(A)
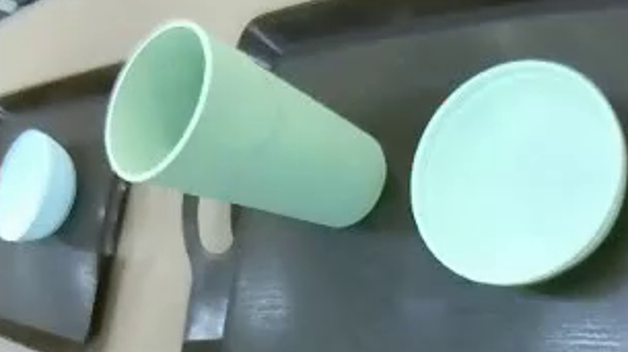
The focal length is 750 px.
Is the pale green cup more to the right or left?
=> left
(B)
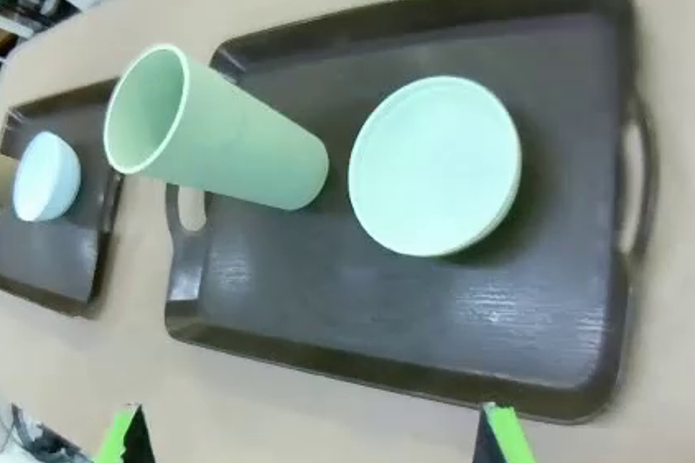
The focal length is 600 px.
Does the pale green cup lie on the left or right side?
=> left
